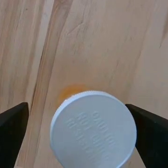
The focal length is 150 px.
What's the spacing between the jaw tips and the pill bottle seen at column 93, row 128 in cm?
3.3 cm in a straight line.
